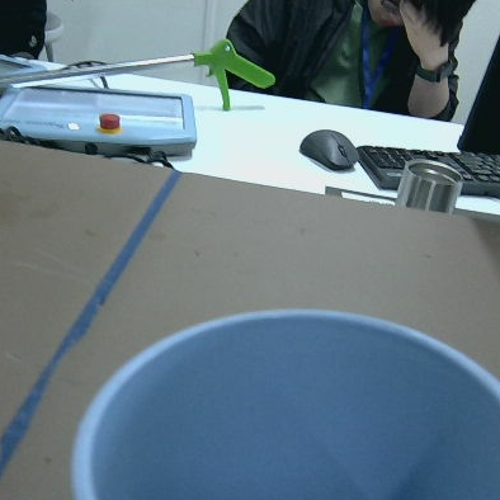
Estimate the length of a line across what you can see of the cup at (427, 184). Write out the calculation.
Real span ≈ 5.6 cm
Endpoints: (400, 180), (459, 190)
Span in the image = √((459 − 400)² + (190 − 180)²) = 60 px
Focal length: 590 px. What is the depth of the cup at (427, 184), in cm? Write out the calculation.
Distance from the camera = focal length × real span / span in the image = 590 × 5.6 / 60 = 55.1 cm
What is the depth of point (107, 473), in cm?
13.7
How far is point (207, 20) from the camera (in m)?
2.266
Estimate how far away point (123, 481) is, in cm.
14.5
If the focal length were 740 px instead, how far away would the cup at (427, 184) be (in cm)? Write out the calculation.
Distance from the camera = focal length × real span / span in the image = 740 × 5.6 / 60 = 69.1 cm
